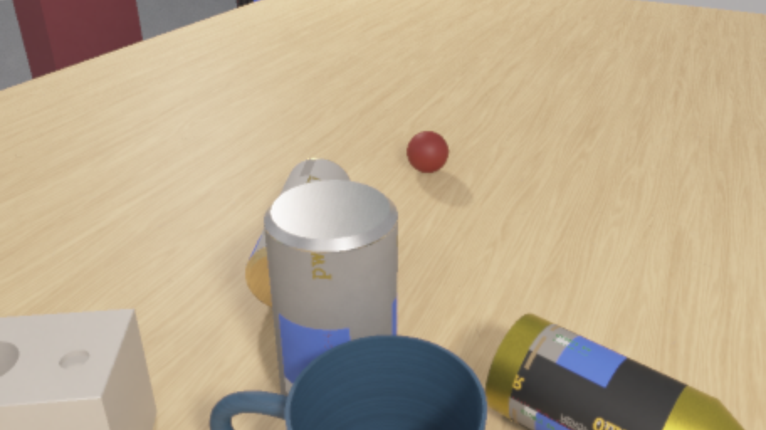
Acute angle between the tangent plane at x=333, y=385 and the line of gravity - 3°
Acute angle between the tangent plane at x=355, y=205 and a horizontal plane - 0°
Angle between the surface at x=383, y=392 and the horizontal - 87°
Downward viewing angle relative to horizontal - 31°
